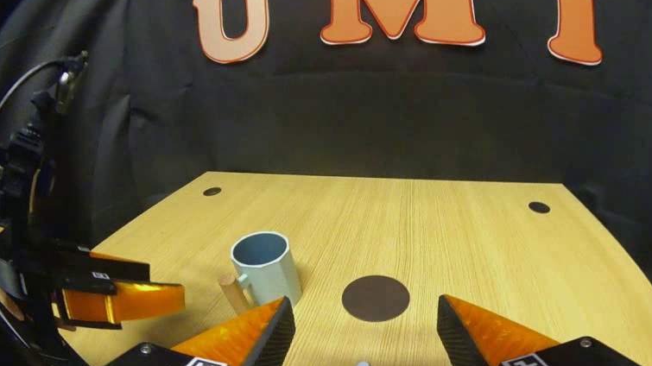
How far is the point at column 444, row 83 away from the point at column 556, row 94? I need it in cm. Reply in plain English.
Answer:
Best guess: 26.6 centimetres.
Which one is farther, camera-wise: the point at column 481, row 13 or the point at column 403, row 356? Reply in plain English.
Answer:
The point at column 481, row 13 is further.
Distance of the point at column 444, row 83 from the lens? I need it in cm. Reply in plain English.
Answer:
It's about 51.5 centimetres away.
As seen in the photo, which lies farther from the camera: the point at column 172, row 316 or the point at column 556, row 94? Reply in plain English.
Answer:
the point at column 556, row 94
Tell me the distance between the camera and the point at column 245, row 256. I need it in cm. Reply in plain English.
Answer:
The camera is 32.3 centimetres from the point at column 245, row 256.
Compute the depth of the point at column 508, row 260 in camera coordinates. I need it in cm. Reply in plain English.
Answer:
Looks like 33.1 centimetres.
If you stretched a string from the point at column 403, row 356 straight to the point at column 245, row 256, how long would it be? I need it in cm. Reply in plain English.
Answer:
About 22.5 centimetres, straight-line.
